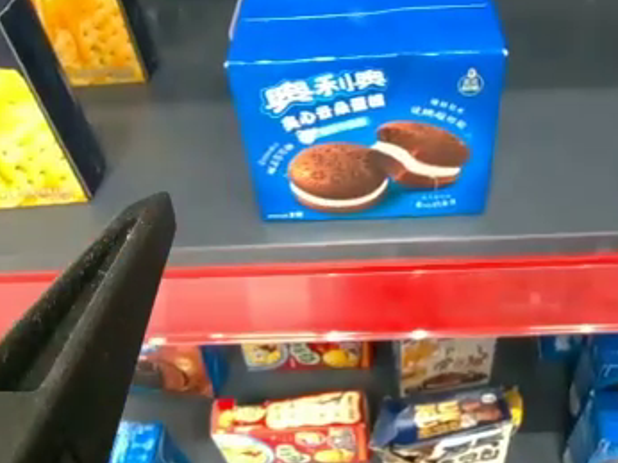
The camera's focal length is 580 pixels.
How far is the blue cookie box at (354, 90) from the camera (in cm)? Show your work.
Actual span ≈ 10.2 cm
Endpoints: (232, 95), (501, 86)
Span in pixels = sqrt((501 - 232)^2 + (95 - 86)^2) = 269 px
Depth = focal length * actual span / span in pixels = 580 * 10.2 / 269 = 22.0 cm
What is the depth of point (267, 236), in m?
0.264
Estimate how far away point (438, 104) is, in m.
0.225
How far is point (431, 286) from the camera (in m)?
0.259
